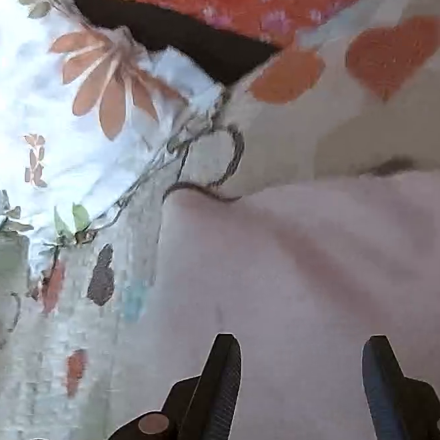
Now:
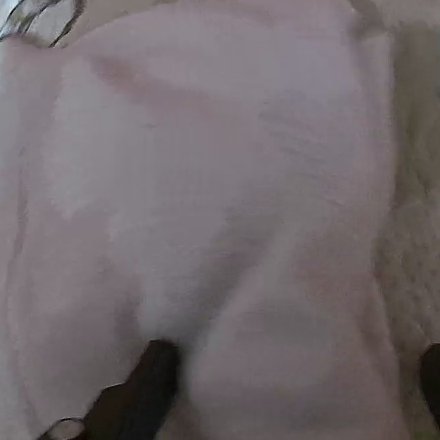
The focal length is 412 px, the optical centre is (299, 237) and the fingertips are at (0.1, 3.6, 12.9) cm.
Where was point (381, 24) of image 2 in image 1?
out of view
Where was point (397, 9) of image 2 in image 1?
out of view
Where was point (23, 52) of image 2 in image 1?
[199, 203]
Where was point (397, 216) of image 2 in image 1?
out of view
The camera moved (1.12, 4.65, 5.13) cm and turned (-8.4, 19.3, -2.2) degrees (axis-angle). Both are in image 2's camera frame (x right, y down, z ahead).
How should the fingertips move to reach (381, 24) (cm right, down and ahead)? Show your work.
Same point in image 1: out of view, so can't triangulate
Depth ≈ 16.3 cm
Right of the camera ≈ 3.7 cm
Down from the camera ≈ -9.5 cm
Offset = (right, down, depth) - fingertips = (3.7, -9.5, 16.3) - (0.1, 3.6, 12.9) = (3.6, -13.1, 3.4) cm
Would the fingertips close on that exact spot? no
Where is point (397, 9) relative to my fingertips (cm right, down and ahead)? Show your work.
Same point in image 1: out of view, so can't triangulate
Depth ≈ 16.3 cm
Right of the camera ≈ 4.5 cm
Down from the camera ≈ -10.4 cm
Offset = (right, down, depth) - fingertips = (4.5, -10.4, 16.3) - (0.1, 3.6, 12.9) = (4.4, -14.0, 3.4) cm
Would the fingertips close on that exact spot? no
